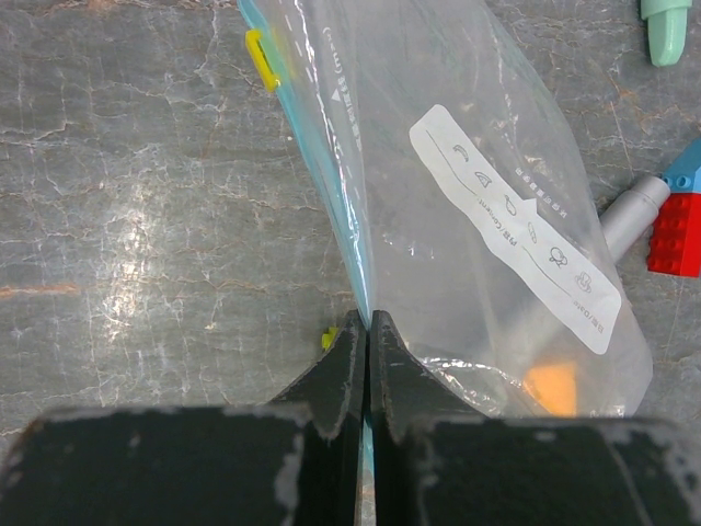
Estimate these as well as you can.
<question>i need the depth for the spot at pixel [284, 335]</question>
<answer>321 millimetres</answer>
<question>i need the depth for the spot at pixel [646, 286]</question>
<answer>377 millimetres</answer>
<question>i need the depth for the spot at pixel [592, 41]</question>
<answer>341 millimetres</answer>
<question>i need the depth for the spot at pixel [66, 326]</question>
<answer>293 millimetres</answer>
